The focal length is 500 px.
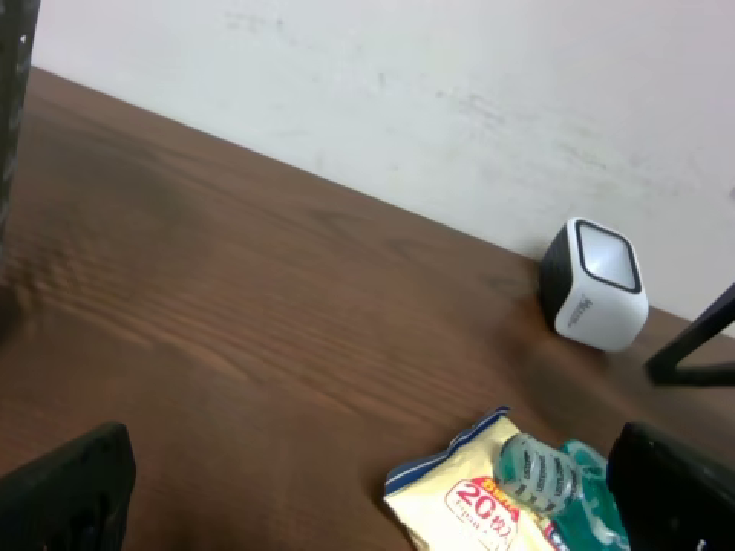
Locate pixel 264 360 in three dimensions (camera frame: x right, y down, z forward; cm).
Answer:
(-6.9, 5.7, 33.3)

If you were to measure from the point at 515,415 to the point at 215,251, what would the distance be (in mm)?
272

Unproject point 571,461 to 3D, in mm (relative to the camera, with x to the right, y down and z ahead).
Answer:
(110, 100, 267)

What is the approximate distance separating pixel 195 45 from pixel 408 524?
1.711ft

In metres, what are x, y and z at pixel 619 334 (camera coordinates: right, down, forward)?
(0.251, 0.059, 0.495)

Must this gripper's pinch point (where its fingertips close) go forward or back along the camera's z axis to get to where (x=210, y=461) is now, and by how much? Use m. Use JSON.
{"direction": "forward", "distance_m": 0.166}

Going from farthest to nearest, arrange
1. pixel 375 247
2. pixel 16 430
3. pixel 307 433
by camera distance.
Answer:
pixel 375 247
pixel 307 433
pixel 16 430

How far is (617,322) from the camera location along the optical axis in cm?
48.8

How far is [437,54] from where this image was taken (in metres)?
0.531

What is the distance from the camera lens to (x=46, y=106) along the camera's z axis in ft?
1.624

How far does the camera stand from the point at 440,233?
598 mm

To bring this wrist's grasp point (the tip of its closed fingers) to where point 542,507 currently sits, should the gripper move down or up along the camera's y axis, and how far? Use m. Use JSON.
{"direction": "down", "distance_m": 0.085}

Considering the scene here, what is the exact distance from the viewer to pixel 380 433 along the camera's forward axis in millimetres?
320

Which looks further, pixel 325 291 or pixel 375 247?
pixel 375 247

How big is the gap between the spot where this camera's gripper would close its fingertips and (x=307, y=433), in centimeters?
21.6

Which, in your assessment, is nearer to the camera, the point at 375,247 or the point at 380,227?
the point at 375,247

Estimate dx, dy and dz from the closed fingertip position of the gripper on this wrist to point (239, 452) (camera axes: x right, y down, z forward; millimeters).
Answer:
(-69, 63, 177)

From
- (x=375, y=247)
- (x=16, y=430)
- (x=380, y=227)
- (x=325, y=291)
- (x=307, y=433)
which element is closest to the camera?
(x=16, y=430)

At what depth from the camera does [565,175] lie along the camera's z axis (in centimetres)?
58.5

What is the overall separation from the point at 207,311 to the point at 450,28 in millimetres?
385

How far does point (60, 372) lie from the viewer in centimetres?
27.0

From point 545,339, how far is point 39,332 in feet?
1.381

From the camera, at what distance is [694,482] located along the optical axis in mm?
70

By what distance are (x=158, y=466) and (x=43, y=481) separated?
197 mm

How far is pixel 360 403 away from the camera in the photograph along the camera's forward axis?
334 mm

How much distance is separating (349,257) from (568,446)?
0.847 feet

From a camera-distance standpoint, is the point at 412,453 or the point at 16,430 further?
the point at 412,453
